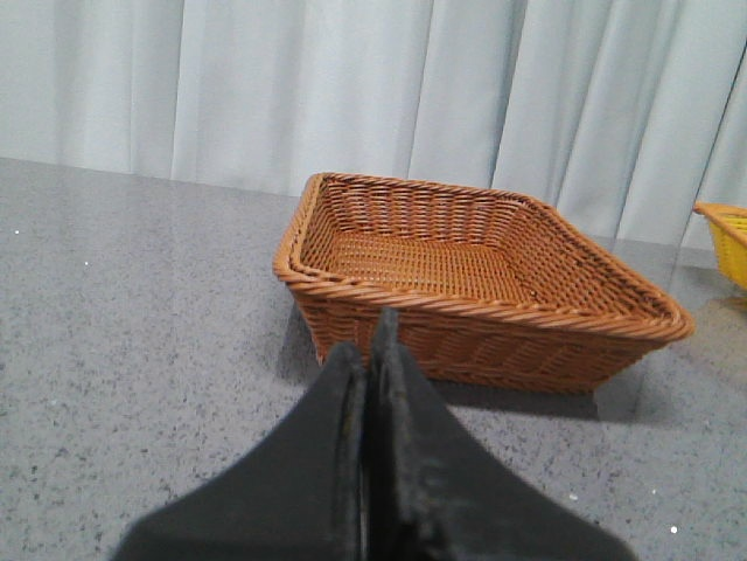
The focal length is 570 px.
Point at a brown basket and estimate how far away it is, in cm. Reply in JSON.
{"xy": [455, 279], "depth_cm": 50.6}
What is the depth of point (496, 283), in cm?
51.3
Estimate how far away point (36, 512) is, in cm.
21.9
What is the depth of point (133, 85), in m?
0.743
